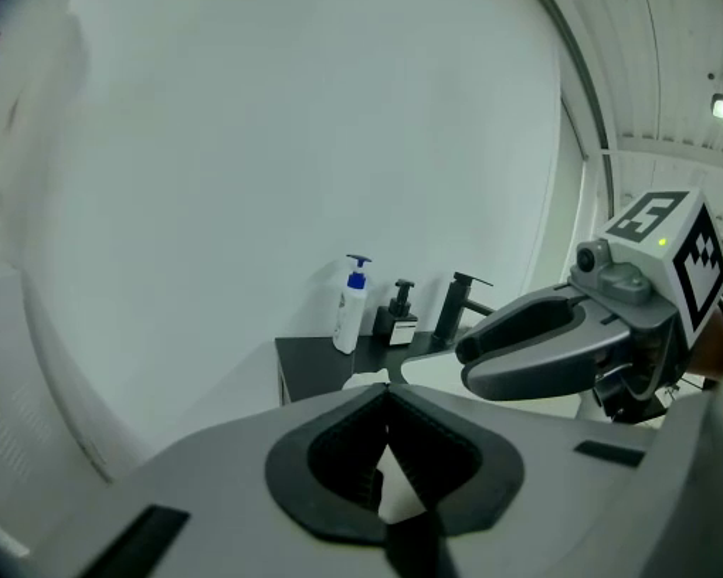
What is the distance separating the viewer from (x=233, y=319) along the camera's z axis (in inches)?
13.53

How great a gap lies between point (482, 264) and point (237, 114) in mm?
690

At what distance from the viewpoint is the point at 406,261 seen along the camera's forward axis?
0.465 m

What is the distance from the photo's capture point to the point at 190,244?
28.3 centimetres

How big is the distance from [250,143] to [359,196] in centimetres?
20.4

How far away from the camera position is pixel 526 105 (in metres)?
0.492

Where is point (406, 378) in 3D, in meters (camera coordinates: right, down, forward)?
(0.076, 0.160, 0.357)

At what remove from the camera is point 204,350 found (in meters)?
0.334

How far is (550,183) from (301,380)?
113.9 centimetres

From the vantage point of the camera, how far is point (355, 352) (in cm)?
40.3

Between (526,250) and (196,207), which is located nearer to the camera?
(196,207)

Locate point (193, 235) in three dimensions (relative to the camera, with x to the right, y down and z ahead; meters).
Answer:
(-0.257, -0.078, 0.281)

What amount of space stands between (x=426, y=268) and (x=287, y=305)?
0.322 meters

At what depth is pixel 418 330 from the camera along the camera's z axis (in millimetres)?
547

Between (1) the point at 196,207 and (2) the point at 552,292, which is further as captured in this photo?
(1) the point at 196,207

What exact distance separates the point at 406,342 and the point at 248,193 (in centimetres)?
40.4

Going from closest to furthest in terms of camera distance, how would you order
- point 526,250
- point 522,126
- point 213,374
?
1. point 213,374
2. point 522,126
3. point 526,250

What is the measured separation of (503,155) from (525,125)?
22.5cm

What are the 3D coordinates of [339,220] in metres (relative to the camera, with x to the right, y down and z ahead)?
(-0.041, -0.124, 0.374)

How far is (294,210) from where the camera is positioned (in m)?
0.337

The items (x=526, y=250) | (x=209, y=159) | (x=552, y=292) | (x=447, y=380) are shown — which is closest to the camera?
(x=552, y=292)

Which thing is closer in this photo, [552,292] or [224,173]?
[552,292]

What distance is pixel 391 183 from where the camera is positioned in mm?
395
